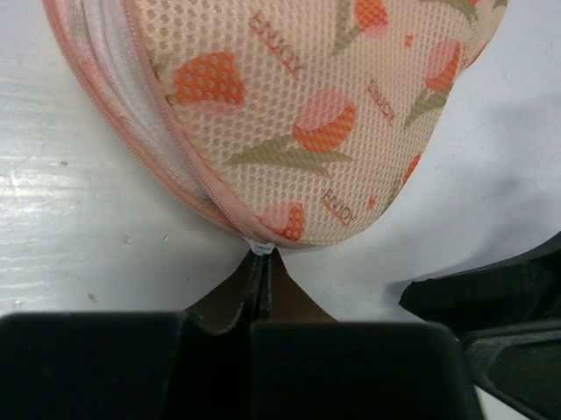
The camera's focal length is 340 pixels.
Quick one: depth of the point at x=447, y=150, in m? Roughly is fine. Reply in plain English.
From where the picture was taken, the point at x=447, y=150 is about 0.23 meters away.

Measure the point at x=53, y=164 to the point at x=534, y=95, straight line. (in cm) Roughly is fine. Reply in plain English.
A string stretched from the point at x=53, y=164 to the point at x=534, y=95 would measure 35 centimeters.

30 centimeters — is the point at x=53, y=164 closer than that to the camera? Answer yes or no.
Yes.

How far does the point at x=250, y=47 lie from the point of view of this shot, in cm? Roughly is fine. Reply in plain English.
Seen from the camera, the point at x=250, y=47 lies at a depth of 10 centimeters.

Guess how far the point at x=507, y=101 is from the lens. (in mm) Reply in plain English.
The z-distance from the camera to the point at x=507, y=101 is 269 millimeters.

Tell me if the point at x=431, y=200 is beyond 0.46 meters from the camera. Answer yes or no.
No.

